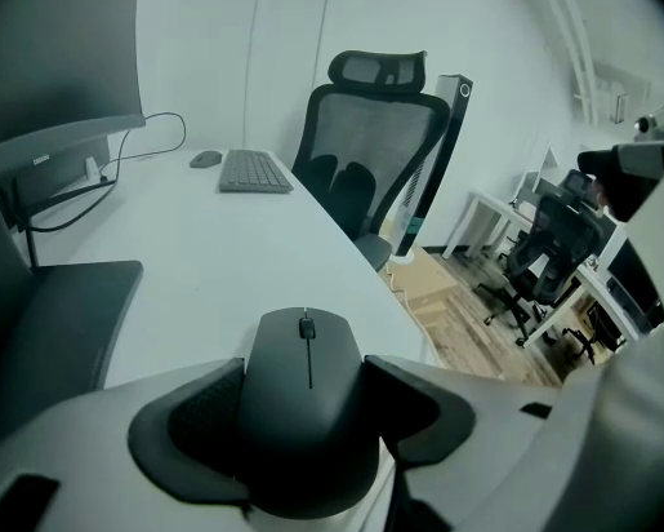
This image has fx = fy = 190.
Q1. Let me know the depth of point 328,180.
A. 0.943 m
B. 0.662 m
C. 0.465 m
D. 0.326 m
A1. B

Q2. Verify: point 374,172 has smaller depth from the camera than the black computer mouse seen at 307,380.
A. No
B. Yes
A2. A

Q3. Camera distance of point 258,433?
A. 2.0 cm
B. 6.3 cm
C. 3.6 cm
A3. B

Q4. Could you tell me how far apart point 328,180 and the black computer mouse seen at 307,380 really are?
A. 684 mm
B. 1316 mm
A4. A

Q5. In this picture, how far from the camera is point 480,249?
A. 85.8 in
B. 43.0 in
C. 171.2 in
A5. A

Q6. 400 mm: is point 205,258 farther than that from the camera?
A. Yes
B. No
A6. B

